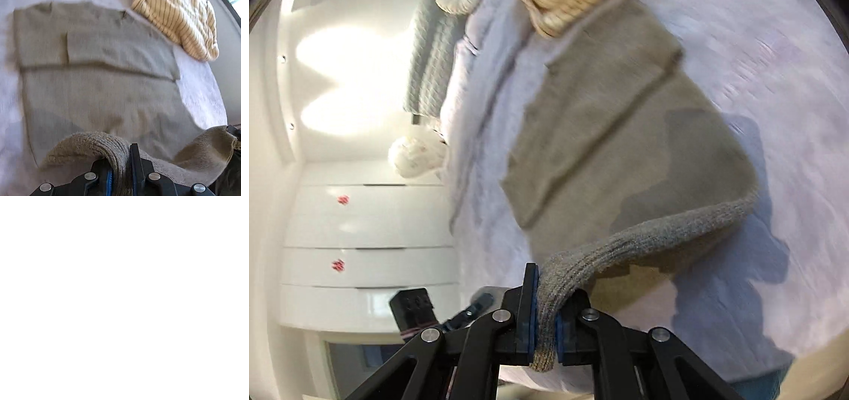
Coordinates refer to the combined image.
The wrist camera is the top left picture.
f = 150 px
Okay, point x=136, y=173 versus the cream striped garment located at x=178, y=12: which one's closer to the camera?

point x=136, y=173

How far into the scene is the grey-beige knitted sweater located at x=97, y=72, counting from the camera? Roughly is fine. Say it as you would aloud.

thirty-two centimetres

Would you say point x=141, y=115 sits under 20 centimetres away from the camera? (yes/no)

no

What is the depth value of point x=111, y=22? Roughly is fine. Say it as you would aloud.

thirty-nine centimetres

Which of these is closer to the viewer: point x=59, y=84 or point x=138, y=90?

point x=59, y=84

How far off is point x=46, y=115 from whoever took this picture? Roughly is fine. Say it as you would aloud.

twenty-three centimetres

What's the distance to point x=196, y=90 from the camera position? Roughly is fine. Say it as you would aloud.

fifty-five centimetres

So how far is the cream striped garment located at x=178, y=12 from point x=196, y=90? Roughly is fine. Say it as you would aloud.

thirty-three centimetres

